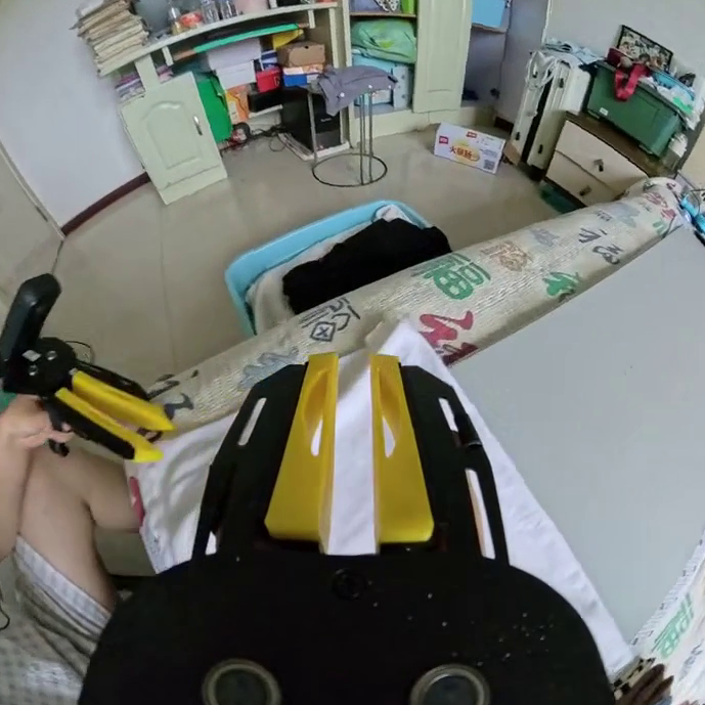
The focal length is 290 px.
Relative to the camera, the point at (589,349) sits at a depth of 0.391 metres.
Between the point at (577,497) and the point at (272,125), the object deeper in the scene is the point at (272,125).
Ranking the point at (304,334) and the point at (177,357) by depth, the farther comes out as the point at (177,357).
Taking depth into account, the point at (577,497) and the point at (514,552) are 0.128 metres apart.
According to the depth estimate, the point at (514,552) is 0.252 metres from the camera.
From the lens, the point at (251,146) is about 2.180 metres away.
